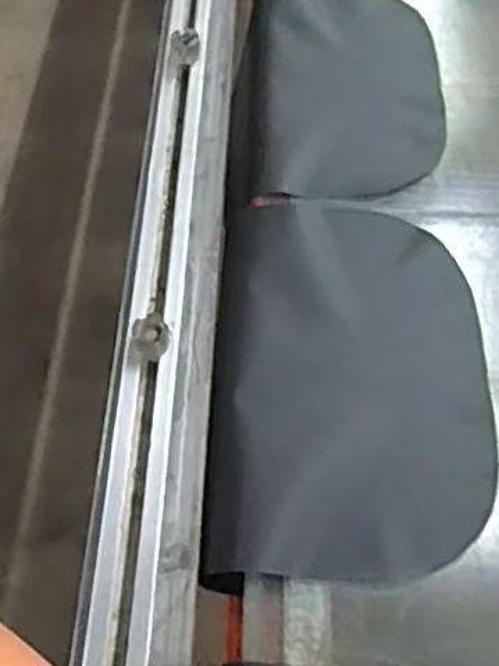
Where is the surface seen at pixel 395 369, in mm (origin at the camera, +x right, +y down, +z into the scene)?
(143, 36, 791)

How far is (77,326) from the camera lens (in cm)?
170.7

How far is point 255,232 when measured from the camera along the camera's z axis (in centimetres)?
87.7

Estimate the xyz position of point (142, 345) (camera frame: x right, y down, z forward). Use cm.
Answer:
(-10.3, 1.2, 74.5)

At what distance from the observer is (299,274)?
2.783ft

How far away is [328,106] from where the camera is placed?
0.989m

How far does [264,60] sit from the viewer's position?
102.7 centimetres

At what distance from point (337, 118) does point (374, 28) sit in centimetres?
17.4

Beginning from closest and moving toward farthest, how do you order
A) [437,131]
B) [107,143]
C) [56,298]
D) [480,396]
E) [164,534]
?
[164,534] < [480,396] < [437,131] < [56,298] < [107,143]

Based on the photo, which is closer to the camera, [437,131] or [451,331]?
[451,331]

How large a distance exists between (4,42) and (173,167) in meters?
1.513

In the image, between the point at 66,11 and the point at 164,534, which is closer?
the point at 164,534

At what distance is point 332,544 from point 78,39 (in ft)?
6.406

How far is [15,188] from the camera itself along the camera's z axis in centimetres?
197.3

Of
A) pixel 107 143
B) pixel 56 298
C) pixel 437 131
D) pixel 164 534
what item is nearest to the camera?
pixel 164 534

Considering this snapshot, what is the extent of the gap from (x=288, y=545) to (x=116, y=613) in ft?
0.514

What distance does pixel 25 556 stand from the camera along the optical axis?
1.325m

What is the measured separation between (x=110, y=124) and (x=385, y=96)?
49.20 inches

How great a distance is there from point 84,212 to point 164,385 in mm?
1303

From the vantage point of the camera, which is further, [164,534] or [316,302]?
[316,302]

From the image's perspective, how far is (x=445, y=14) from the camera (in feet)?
3.540

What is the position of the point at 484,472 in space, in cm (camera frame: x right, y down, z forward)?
(21.0, 12.5, 72.7)

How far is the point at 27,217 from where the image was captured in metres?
1.951
